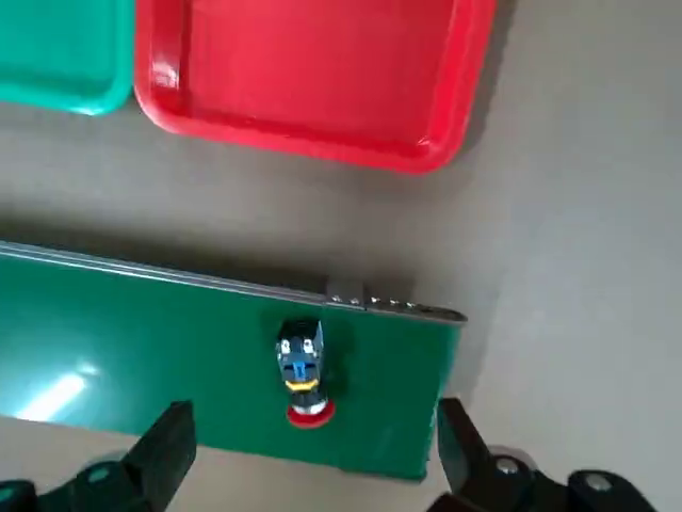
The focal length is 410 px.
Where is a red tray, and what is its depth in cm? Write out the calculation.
Location: (366, 82)
Endpoints: (135, 86), (474, 86)
Apparent span = 474 − 135 = 339 px
Actual span ≈ 26.4 cm
Depth = focal length × actual span ÷ apparent span = 410 × 26.4 ÷ 339 = 31.9 cm
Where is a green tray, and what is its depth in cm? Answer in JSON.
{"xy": [108, 340], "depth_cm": 33.7}
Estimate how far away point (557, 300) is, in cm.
39.0
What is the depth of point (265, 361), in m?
0.339
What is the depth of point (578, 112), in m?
0.345
